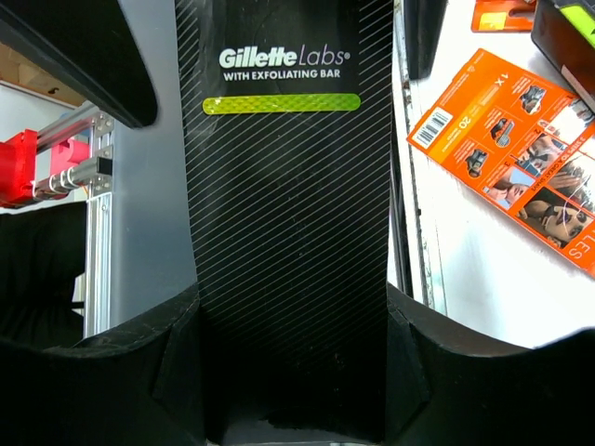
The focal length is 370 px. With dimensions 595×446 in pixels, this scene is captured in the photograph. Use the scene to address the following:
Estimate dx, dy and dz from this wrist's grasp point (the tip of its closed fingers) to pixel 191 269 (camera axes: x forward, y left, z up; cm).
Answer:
(37.1, 14.5, -5.0)

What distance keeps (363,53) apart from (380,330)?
69 millimetres

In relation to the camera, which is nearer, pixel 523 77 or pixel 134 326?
pixel 134 326

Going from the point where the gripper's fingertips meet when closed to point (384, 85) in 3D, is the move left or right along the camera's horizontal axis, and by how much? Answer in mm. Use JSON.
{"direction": "right", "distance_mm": 24}

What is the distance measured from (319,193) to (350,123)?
0.060ft

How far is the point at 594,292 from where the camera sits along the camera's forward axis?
0.273 m

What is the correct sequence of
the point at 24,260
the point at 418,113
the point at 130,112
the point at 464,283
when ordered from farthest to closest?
the point at 24,260
the point at 418,113
the point at 464,283
the point at 130,112

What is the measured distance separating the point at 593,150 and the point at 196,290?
29.9cm

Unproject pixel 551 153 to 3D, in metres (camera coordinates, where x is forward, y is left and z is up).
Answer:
(0.276, -0.195, 0.052)

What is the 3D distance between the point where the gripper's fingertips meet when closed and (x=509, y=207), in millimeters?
224

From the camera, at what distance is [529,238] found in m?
0.300

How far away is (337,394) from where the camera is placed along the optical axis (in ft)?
0.330

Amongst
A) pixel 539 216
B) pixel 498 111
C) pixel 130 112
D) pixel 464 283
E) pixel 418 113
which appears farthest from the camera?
pixel 418 113

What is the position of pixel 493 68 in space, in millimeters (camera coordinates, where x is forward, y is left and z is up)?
(306, -167, 130)

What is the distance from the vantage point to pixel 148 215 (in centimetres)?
58.8

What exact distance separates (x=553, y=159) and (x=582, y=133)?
2.5cm

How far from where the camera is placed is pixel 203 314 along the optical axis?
101mm

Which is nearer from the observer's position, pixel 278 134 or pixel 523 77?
pixel 278 134

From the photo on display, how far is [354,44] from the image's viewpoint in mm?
83

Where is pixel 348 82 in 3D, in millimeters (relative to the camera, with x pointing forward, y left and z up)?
(85, -12, 32)

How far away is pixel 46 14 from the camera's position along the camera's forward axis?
86mm

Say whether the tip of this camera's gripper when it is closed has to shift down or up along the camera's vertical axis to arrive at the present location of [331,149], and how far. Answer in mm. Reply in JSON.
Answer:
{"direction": "up", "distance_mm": 36}

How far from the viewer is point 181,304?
99mm

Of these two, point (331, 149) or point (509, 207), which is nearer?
point (331, 149)

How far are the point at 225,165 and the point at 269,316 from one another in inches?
1.61

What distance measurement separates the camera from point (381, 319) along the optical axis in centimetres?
9.6

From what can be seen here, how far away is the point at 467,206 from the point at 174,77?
48.8 centimetres
